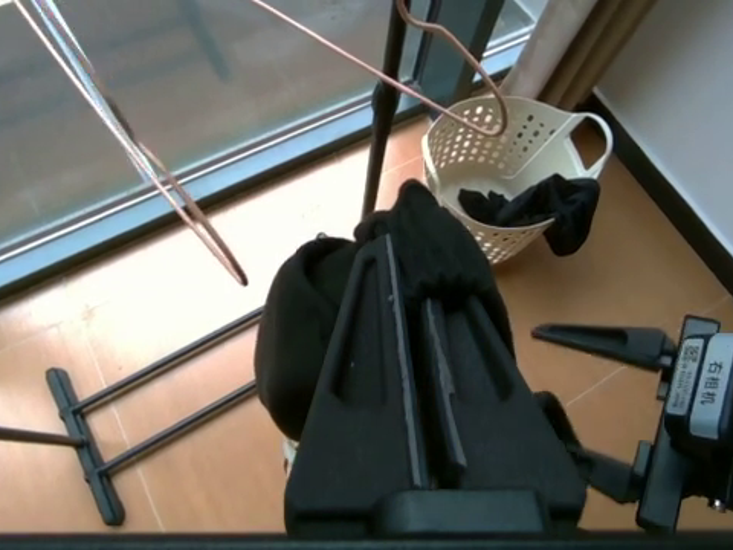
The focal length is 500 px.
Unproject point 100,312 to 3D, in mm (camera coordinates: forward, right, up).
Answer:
(1286, -694, -97)

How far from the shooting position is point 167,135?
4.086 ft

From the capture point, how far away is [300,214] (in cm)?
145.0

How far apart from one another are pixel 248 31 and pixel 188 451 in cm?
98.0

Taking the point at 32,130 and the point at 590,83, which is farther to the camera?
the point at 590,83

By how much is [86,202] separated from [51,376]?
45.4cm

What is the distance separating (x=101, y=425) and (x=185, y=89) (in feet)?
2.70

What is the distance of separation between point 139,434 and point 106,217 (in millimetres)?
582

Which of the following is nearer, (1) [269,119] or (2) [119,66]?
(2) [119,66]

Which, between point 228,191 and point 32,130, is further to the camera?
point 228,191

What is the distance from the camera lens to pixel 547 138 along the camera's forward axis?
1.31m

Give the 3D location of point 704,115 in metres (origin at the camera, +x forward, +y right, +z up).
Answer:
(1.358, 0.936, 0.442)

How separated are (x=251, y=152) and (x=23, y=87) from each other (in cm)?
61.2

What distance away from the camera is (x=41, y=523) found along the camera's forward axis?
3.613ft

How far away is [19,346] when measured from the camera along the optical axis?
4.057 ft

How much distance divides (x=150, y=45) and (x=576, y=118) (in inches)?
37.99

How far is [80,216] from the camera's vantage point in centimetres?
131.3

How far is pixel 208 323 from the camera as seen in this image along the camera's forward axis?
4.276 ft

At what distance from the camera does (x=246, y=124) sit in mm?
1375

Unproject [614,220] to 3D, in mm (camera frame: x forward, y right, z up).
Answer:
(1563, 785, 172)

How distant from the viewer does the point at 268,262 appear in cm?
138.5
